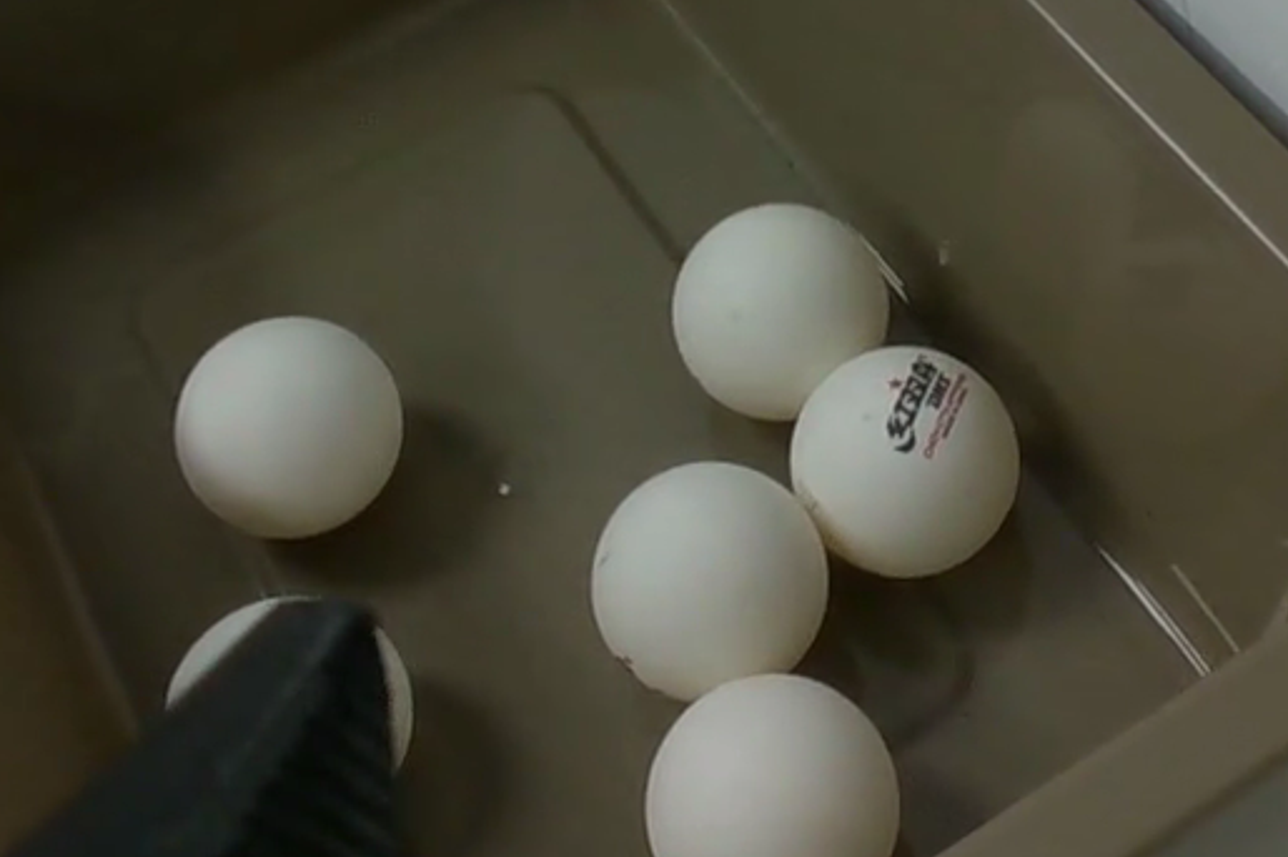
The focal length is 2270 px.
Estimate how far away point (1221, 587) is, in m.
0.376
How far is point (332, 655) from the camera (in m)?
0.107
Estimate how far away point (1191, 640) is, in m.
0.386
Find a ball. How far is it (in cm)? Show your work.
Pixel: (775, 803)
Opposite edges: (647, 808), (898, 808)
Span in pixels = 898 − 647 = 251 px
True span ≈ 3.8 cm
Depth = focal length × true span ÷ span in pixels = 2270 × 3.8 ÷ 251 = 34.4 cm
